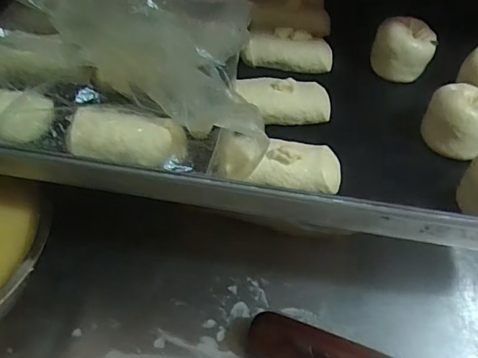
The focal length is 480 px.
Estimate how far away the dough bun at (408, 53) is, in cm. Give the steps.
Opposite edges: (371, 49), (436, 49)
Physical size ≈ 6.7 cm
Size in pixels = 436 - 371 = 65 px
Depth = focal length × physical size / size in pixels = 480 × 6.7 / 65 = 49.5 cm
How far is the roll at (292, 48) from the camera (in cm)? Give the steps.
Opposite edges: (243, 49), (333, 60)
Physical size ≈ 9.2 cm
Size in pixels = √((333 - 243)² + (60 - 49)²) = 91 px
Depth = focal length × physical size / size in pixels = 480 × 9.2 / 91 = 48.5 cm
